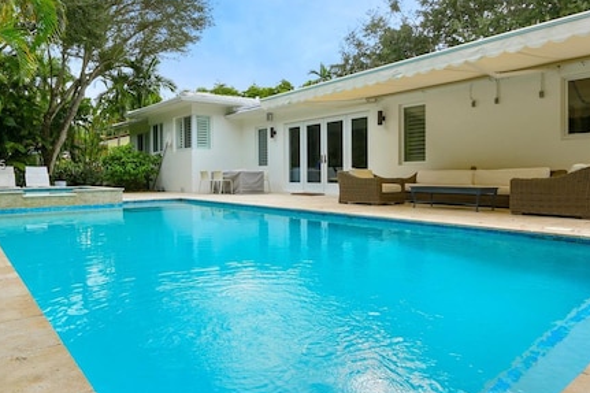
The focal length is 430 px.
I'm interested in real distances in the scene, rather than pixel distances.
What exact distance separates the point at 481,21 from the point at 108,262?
59.1 ft

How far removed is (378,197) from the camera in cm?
1051

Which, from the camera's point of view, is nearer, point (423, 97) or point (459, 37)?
point (423, 97)

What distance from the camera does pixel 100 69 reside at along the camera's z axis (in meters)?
15.6

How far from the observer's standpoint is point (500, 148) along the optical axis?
1027 cm

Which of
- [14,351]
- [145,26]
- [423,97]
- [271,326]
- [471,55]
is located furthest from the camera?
[145,26]

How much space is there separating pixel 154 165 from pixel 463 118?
12053 millimetres

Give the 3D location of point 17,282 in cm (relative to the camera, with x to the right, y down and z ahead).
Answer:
(-230, 71, 349)

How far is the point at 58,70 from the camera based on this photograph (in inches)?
641

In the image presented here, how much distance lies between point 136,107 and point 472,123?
14.1 m

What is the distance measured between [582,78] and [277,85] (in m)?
27.1

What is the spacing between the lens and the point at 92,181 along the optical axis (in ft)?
56.3

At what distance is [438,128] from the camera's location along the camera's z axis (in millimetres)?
11344

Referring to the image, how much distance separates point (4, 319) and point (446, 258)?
192 inches

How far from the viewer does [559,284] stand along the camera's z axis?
4.50 metres

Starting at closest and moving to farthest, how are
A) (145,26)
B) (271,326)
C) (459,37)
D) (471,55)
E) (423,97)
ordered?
(271,326) < (471,55) < (423,97) < (145,26) < (459,37)

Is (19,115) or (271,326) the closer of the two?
(271,326)

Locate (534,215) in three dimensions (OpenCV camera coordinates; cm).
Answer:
(445, 32, 839)

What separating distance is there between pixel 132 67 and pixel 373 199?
39.9 ft

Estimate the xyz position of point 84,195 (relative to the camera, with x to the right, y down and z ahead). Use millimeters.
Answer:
(-5888, -57, 11676)

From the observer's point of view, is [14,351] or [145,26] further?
[145,26]

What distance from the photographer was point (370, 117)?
12.8 metres

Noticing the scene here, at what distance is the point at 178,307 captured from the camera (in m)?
3.75
